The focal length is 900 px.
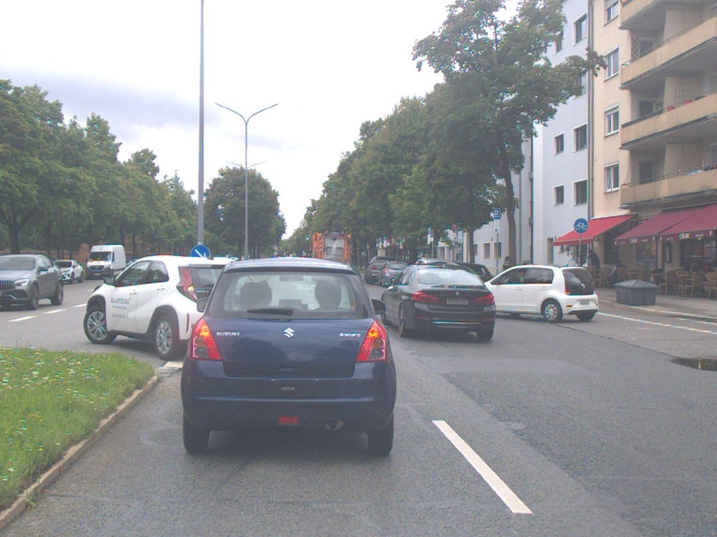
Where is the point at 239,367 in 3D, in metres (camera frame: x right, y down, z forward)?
(-0.88, 0.70, 6.68)

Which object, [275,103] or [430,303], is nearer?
[430,303]

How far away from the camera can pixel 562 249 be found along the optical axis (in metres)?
54.1

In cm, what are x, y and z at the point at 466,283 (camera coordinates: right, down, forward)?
(207, 28, 1741)

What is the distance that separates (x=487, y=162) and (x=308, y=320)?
29360mm

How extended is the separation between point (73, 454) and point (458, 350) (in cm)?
1001

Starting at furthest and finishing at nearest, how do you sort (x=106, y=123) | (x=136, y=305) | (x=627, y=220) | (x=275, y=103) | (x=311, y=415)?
(x=106, y=123), (x=275, y=103), (x=627, y=220), (x=136, y=305), (x=311, y=415)

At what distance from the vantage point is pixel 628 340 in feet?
61.7

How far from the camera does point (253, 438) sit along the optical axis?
6864 millimetres

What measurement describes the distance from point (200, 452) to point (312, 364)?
1.03 m

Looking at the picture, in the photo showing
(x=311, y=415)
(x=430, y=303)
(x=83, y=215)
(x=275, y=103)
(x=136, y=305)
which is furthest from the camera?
(x=83, y=215)

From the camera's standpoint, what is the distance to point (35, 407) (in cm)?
712

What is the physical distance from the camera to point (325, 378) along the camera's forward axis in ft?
21.8

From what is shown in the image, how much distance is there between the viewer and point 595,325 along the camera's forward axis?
2255 centimetres

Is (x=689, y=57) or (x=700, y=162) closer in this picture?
(x=689, y=57)

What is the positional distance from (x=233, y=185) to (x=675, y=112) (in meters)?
45.9

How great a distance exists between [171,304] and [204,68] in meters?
14.4

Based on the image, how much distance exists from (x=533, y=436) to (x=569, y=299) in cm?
1630

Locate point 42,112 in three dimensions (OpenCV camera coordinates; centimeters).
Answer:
(-1969, -931, 5514)

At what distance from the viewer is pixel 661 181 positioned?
1539 inches

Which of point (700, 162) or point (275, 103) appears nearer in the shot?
point (700, 162)

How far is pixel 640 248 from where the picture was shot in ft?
142

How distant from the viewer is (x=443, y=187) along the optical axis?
4078cm
